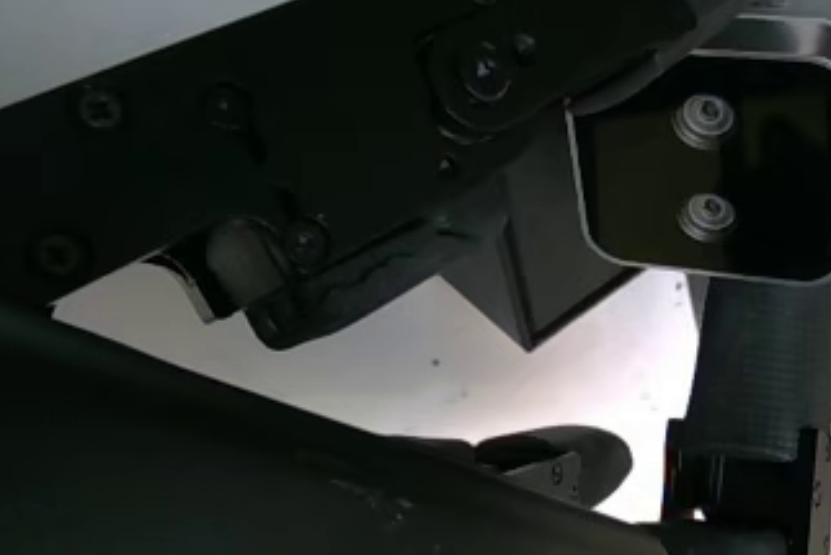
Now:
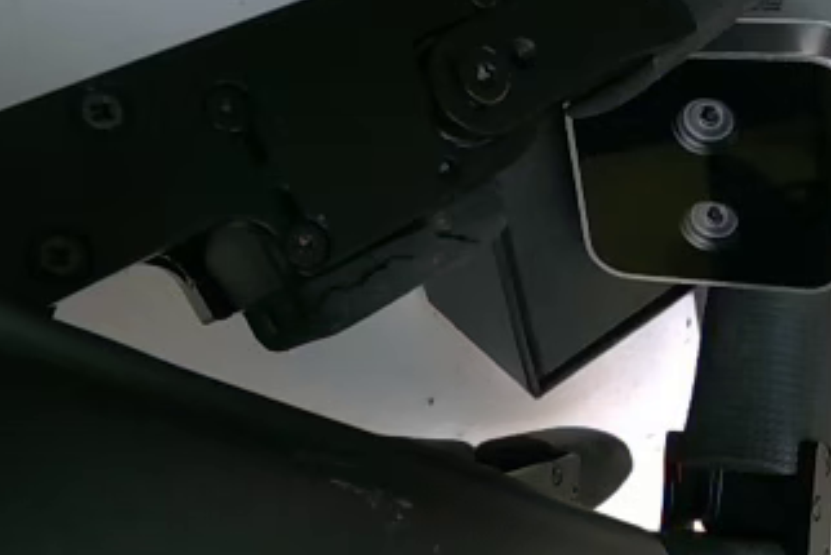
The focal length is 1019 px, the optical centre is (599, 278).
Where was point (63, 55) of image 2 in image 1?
[95, 46]
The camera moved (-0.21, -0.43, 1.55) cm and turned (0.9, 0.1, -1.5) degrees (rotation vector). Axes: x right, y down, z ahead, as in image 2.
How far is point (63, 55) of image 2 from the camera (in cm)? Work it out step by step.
Same point in image 1: (95, 46)
Lens distortion: small
With the camera's turn undone = (95, 46) rotated by (-0.9, -0.1, 1.5) degrees = (101, 50)
Parallax in x = 101 - 63 = 38 px
Pixels from centre = 101 - 599 = -498 px
Depth = (focal length * move right - pixels from centre * move ahead) / parallax = (1019 * (-0.21) - (-498) * 1.55) / 38 = (-213.99 - (-771.9)) / 38 = 557.91 / 38 = 14.7 cm
